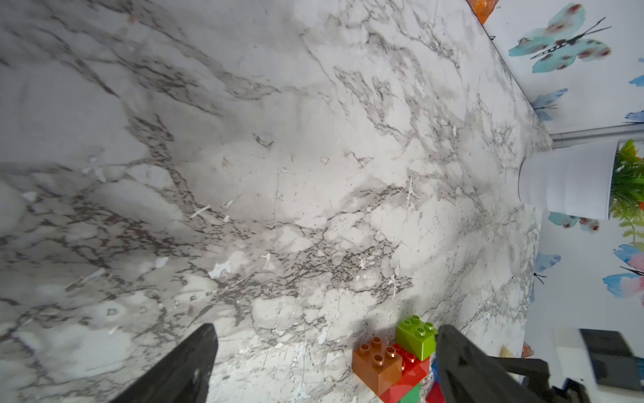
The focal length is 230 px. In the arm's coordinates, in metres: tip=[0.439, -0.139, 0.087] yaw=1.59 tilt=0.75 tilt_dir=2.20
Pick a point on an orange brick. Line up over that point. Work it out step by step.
Orange brick: pixel (376, 358)
Going straight down, the gripper lands at: (258, 279)
Error right in the image ≈ 0.095 m
Error up in the image ≈ -0.082 m
Image right, in the arm's axes = (cos(yaw), sin(yaw)) = (cos(1.59), sin(1.59)) = (-0.019, 1.000)
Image up, in the arm's axes = (-sin(yaw), cos(yaw)) = (-1.000, -0.019)
Move = error right × image right + error up × image up = 0.095 × (-0.019, 1.000) + (-0.082) × (-1.000, -0.019) = (0.080, 0.097) m
New position = tip + move = (0.439, -0.139) + (0.080, 0.097) = (0.519, -0.042) m
Length of the move = √(0.080² + 0.097²) = 0.126 m
Lined up already (within 0.02 m)? 0.126 ≥ 0.02, so no
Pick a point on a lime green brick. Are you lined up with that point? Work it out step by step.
Lime green brick: pixel (414, 332)
Going straight down, the gripper lands at: (258, 279)
Error right in the image ≈ 0.153 m
Error up in the image ≈ -0.081 m
Image right, in the arm's axes = (cos(yaw), sin(yaw)) = (cos(1.59), sin(1.59)) = (-0.019, 1.000)
Image up, in the arm's axes = (-sin(yaw), cos(yaw)) = (-1.000, -0.019)
Move = error right × image right + error up × image up = 0.153 × (-0.019, 1.000) + (-0.081) × (-1.000, -0.019) = (0.078, 0.155) m
New position = tip + move = (0.439, -0.139) + (0.078, 0.155) = (0.517, 0.016) m
Length of the move = √(0.078² + 0.155²) = 0.174 m
Lined up (within 0.02 m)? 0.174 ≥ 0.02, so no
